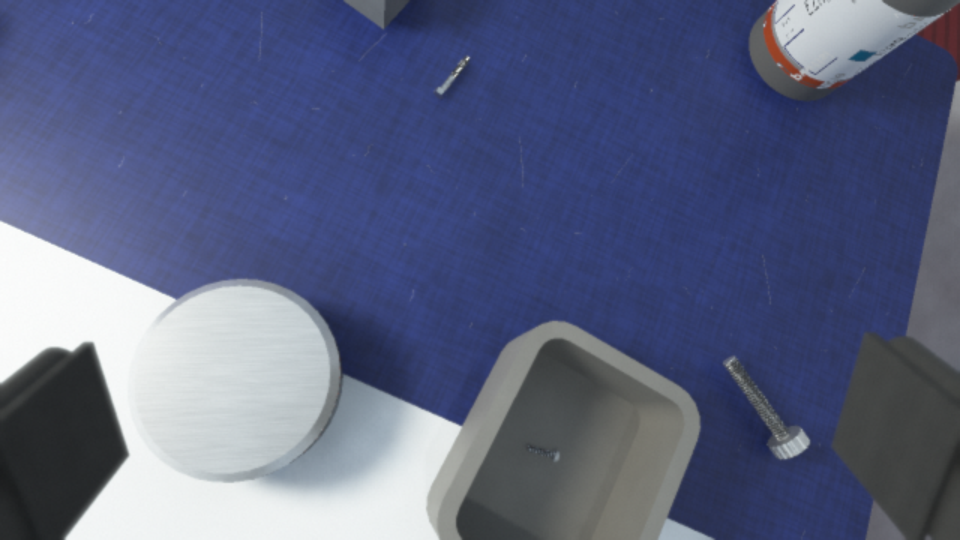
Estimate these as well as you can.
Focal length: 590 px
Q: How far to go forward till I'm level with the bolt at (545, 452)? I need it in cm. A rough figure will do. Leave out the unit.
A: 16
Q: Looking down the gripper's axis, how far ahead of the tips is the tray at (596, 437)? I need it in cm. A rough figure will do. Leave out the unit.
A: 17
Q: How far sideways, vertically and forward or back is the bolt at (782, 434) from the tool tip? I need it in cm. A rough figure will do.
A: right 16, down 15 and forward 17
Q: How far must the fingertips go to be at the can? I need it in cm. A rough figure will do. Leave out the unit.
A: 19
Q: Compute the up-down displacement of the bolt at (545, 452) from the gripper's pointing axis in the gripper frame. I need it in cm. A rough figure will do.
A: down 15
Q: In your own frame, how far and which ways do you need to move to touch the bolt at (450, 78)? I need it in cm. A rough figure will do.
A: left 1, up 2 and forward 27
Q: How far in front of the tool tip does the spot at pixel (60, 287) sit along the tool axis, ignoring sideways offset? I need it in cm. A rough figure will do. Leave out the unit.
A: 18
